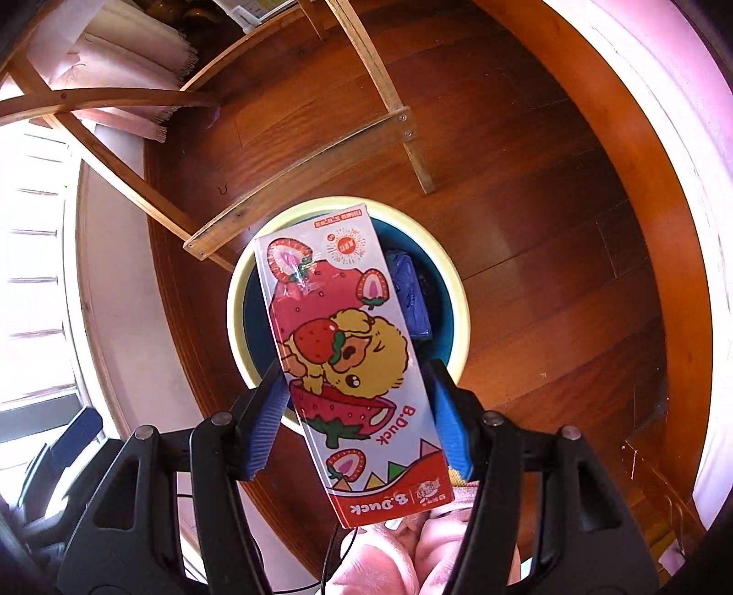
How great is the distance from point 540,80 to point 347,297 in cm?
62.4

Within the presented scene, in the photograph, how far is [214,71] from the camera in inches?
16.76

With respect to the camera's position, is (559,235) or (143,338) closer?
(559,235)

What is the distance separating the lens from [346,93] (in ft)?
1.603

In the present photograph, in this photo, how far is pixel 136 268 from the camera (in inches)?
19.39

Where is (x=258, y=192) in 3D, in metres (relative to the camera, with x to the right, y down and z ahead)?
(-0.140, -0.131, 0.358)

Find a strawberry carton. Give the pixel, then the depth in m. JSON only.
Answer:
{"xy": [348, 362], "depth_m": 0.109}

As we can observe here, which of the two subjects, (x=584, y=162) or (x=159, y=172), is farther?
(x=159, y=172)

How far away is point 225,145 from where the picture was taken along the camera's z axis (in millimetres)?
574

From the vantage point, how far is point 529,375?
1.326 feet

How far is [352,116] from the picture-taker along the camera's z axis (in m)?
0.488

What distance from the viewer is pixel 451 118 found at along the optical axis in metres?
0.430

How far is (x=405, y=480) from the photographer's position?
102mm

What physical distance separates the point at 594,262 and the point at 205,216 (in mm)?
822

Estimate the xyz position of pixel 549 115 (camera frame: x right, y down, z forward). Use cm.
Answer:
(36.5, -32.9, 37.1)

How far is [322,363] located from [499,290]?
0.394m

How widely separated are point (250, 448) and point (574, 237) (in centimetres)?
52.4

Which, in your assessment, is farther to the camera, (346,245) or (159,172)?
(159,172)
